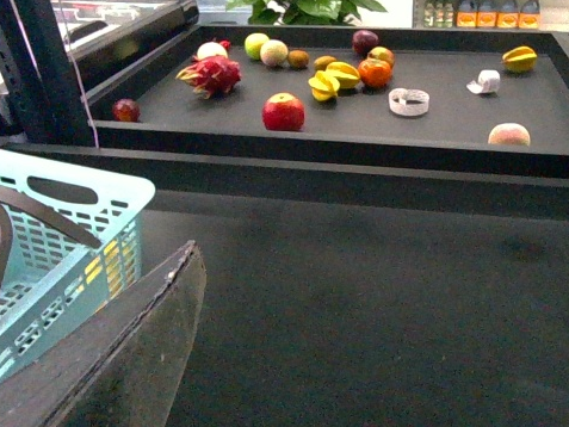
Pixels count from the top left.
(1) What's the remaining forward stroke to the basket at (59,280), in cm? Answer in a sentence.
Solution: The along-axis distance from the fingertips to the basket at (59,280) works out to 23.4 cm.
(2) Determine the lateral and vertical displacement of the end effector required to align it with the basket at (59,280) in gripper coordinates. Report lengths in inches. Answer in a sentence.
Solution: The sideways and vertical offset from the gripper's axis to the basket at (59,280) is 10.7 in to the left and 9.9 in down.
